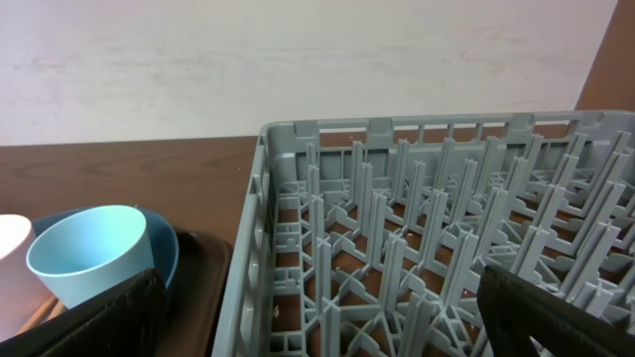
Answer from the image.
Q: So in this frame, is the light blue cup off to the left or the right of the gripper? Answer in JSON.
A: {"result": "left"}
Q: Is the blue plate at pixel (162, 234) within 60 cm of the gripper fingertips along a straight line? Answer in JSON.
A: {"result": true}
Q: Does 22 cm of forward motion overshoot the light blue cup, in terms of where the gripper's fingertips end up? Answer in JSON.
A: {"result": true}
